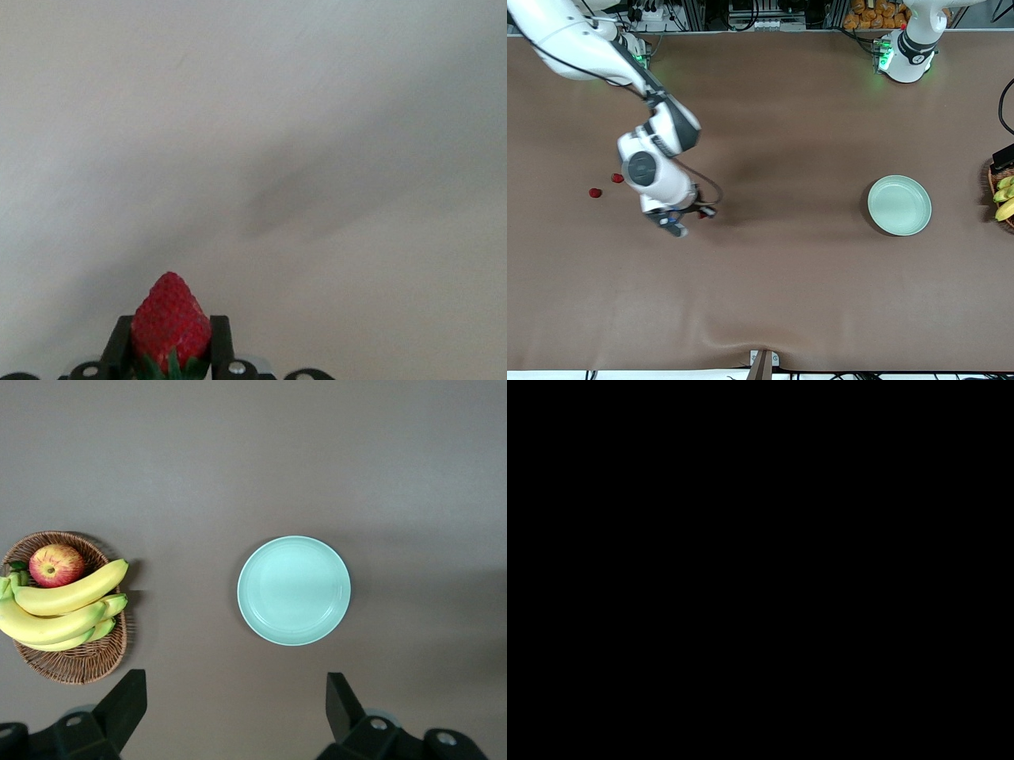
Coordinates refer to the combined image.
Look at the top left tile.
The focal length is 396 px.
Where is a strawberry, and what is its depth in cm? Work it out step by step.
Position in the image: (170, 333)
Edge pixels: (131, 332), (211, 332)
Size in pixels = 211 - 131 = 80 px
Actual size ≈ 2.8 cm
Depth = focal length × actual size / size in pixels = 396 × 2.8 / 80 = 13.9 cm
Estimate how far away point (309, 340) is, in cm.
24.9
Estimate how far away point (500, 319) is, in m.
0.233
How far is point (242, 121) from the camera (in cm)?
21.7
